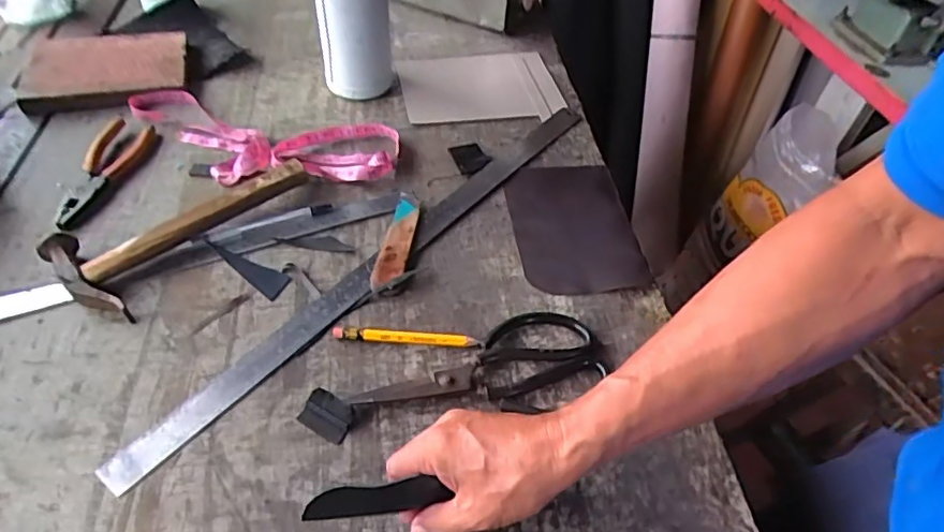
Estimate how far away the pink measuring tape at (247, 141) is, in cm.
67.8
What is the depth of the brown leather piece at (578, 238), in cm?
62.9
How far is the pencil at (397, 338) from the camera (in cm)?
51.4
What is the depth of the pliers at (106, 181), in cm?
63.7
